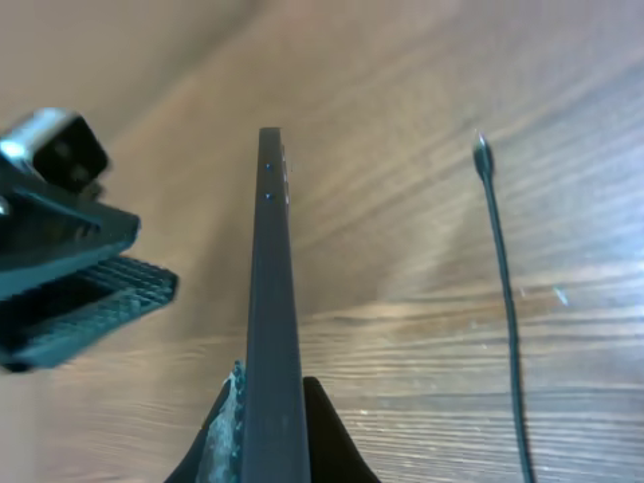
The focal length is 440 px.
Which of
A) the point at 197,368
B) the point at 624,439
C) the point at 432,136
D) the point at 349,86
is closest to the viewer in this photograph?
the point at 624,439

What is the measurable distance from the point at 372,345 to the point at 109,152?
2.058 feet

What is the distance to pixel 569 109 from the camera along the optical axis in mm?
294

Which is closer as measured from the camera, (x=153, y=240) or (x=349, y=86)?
(x=349, y=86)

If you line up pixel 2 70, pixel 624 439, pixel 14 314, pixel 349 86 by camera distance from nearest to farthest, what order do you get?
pixel 14 314, pixel 624 439, pixel 349 86, pixel 2 70

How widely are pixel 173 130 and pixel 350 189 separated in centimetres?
34.2

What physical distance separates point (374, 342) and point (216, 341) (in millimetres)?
208

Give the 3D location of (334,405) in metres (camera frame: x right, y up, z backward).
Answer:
(0.010, -0.141, -0.375)

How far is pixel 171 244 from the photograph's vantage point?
1.886 feet

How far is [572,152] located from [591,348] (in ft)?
0.399

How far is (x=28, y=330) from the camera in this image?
201 mm

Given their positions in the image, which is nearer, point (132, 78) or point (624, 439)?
point (624, 439)

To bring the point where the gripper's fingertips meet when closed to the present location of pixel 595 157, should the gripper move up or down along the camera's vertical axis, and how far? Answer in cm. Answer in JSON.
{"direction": "up", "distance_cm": 8.6}

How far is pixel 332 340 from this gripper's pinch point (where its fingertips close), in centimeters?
29.7

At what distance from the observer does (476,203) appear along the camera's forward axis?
323 mm

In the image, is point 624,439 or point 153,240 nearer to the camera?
point 624,439

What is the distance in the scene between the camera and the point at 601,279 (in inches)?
10.64

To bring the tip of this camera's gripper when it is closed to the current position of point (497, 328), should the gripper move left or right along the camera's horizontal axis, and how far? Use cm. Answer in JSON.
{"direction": "right", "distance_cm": 12.5}

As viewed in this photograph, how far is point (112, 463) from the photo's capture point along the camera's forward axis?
1.959 ft

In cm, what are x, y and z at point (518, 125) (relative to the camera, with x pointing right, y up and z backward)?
(13.6, 8.1, -31.3)

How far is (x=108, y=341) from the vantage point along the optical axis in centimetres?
65.7

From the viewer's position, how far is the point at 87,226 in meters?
0.176

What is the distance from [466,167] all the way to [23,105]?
718mm

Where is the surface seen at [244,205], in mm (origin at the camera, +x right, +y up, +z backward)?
(-88, 40, -488)

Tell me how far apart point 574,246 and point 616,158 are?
0.186ft

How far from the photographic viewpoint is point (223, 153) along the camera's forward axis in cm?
52.8

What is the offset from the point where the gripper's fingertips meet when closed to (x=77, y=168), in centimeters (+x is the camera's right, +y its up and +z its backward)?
(-13.6, 7.7, -14.9)
